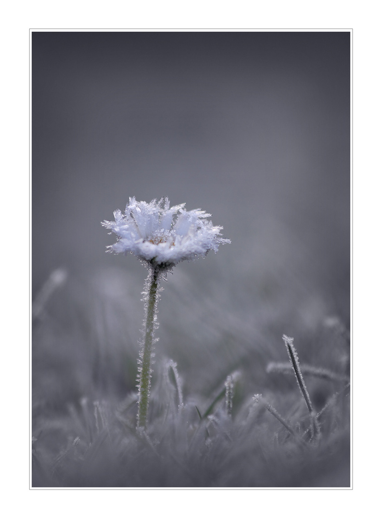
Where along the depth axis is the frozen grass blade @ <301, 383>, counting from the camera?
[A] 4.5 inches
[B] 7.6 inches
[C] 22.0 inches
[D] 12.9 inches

A

